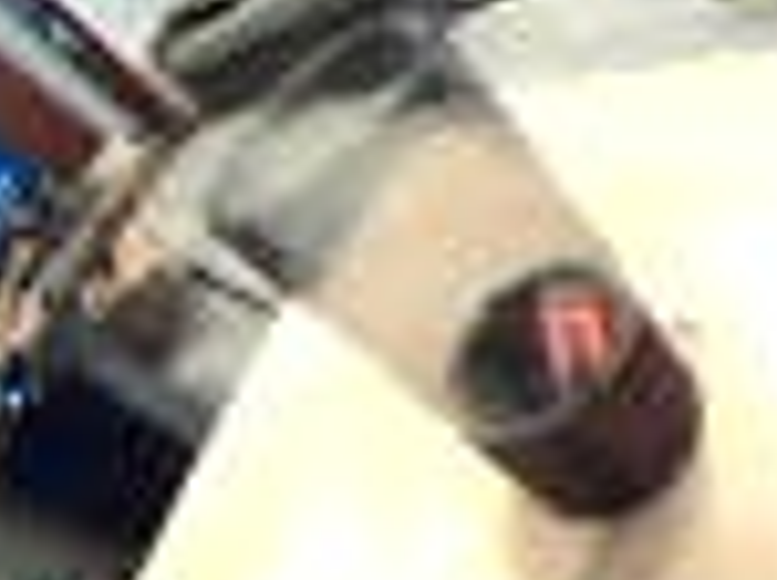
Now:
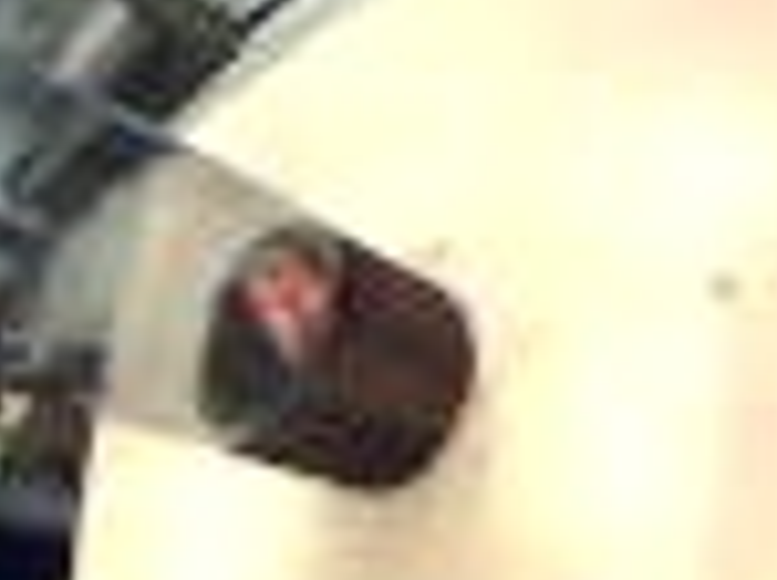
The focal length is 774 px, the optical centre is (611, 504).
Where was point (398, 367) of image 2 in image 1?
[646, 424]
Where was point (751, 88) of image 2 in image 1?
out of view
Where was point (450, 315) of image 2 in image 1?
[689, 391]
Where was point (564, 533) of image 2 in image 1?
out of view
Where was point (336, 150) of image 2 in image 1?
[591, 193]
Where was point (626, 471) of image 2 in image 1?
out of view
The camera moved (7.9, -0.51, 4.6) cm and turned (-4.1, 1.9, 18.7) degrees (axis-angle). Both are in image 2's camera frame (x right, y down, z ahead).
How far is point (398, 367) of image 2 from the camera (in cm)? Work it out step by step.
In image 1: (646, 424)
Lens distortion: small
With the camera's turn undone = (646, 424) rotated by (4.1, -1.9, -18.7) degrees = (584, 366)
Disparity in x = 584 − 398 = 186 px
Pixels from centre = 584 − 611 = -27 px
Depth = (focal length × move right − pixels from centre × move ahead) / disparity = (774 × 7.9 − (-27) × 4.6) / 186 = (6114.6 − (-124.2)) / 186 = 6238.8 / 186 = 33.5 cm
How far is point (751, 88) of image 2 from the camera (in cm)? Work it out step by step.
In image 1: out of view, so can't triangulate
Estimated depth ≈ 32.1 cm
